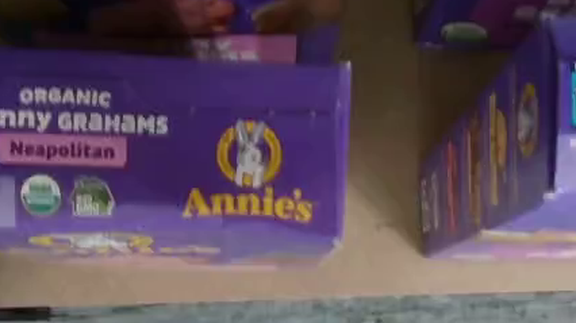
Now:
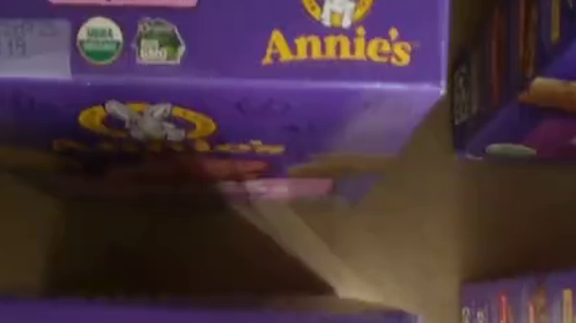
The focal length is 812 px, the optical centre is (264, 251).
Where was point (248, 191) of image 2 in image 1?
[220, 59]
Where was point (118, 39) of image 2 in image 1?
out of view
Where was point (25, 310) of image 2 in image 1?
[12, 53]
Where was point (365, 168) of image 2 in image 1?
[322, 13]
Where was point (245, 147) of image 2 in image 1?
out of view
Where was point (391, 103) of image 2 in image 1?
out of view
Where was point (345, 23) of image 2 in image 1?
out of view
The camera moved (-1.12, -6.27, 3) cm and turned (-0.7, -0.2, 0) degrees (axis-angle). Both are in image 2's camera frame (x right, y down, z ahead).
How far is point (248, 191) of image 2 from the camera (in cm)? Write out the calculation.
In image 1: (220, 59)
Lens distortion: small
Corrected for the turn = (220, 59) rotated by (0.7, 0.2, 0) degrees = (223, 49)
Shift in y = 49 − 191 = -142 px
Pixels from centre = 49 − 251 = -202 px
Depth = (focal length × move down − pixels from centre × move ahead) / shift = (812 × (-6.27) − (-202) × 3) / (-142) = (-5091.24 − (-606)) / (-142) = -4485.24 / (-142) = 31.6 cm
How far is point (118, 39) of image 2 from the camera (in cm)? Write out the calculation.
In image 1: out of view, so can't triangulate
Depth ≈ 17.2 cm
